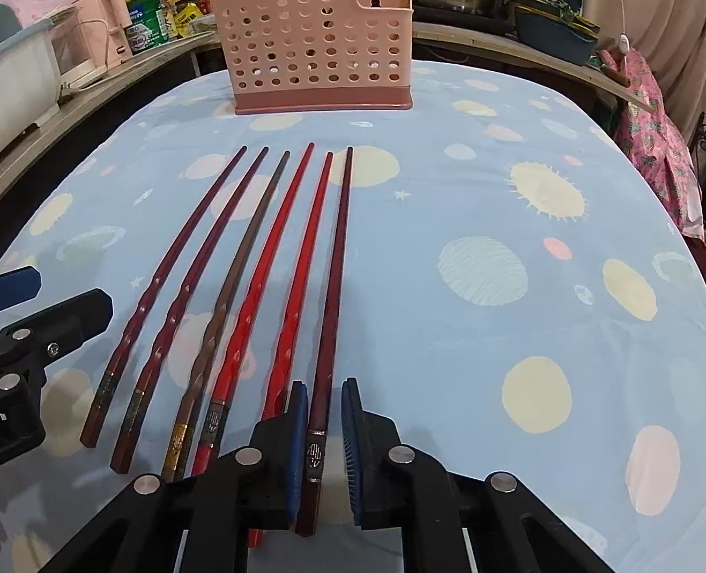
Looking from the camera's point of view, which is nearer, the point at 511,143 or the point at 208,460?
the point at 208,460

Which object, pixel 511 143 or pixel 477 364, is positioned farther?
pixel 511 143

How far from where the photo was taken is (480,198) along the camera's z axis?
20.0 cm

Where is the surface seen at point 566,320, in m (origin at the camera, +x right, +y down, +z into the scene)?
(0.109, 0.015, 0.143)

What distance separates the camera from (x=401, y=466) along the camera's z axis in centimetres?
6.5

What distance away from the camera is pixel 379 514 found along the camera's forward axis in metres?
0.055

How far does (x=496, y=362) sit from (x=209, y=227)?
0.177 meters

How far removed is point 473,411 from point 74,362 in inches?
8.05

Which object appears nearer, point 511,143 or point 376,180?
point 376,180

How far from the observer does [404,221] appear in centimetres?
18.6

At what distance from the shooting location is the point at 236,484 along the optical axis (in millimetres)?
56

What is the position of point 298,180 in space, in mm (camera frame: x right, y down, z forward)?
(-35, -71, 212)

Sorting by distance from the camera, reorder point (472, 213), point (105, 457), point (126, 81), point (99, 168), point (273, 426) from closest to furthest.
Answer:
point (273, 426)
point (105, 457)
point (472, 213)
point (99, 168)
point (126, 81)

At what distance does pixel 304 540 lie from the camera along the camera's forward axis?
0.091m

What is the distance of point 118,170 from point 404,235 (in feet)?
0.959

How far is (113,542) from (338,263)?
0.148 m

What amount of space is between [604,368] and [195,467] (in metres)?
0.188

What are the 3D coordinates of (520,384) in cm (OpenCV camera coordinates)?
(7.3, 4.0, 12.5)

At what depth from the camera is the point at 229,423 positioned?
0.388 feet

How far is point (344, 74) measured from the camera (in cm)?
26.8

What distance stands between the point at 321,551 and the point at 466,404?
7.9cm

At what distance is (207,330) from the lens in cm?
14.4

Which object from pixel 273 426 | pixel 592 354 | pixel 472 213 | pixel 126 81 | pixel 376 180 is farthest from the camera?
pixel 126 81
